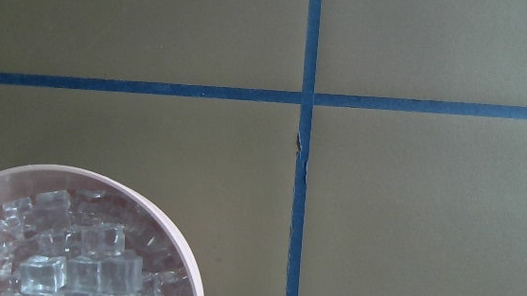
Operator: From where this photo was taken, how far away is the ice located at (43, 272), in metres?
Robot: 0.310 m from the camera.
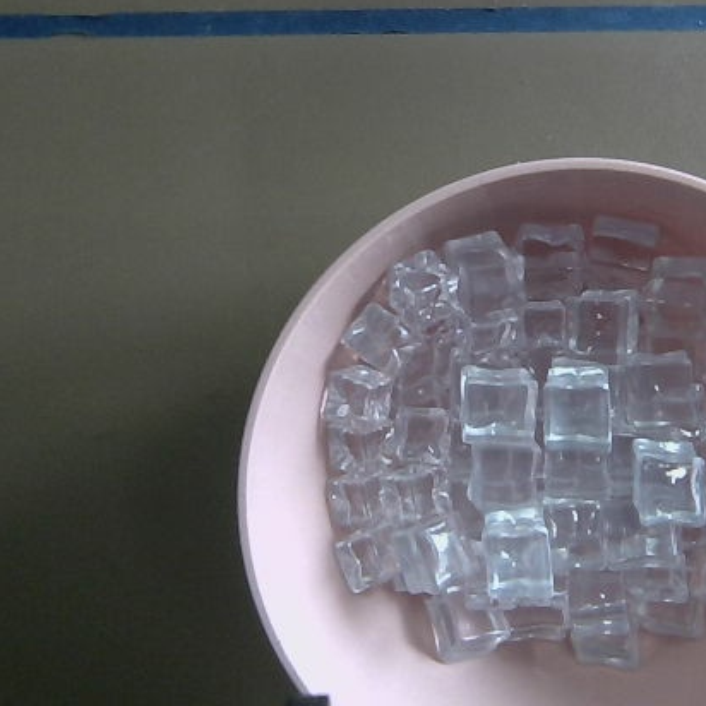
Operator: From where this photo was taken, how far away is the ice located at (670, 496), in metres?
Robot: 0.275 m from the camera.
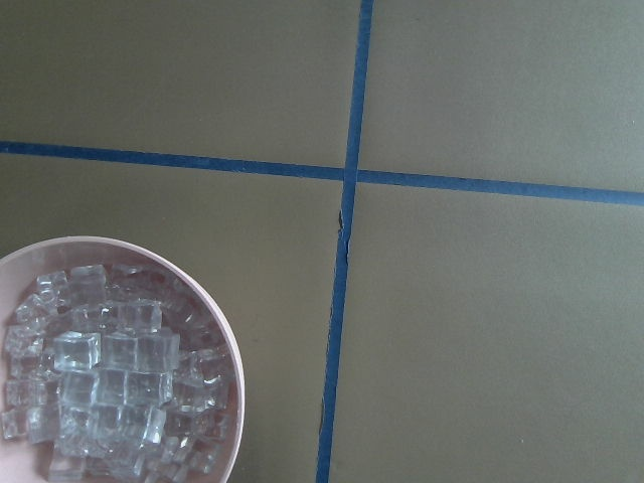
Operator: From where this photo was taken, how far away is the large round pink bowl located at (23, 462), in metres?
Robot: 0.330 m from the camera.
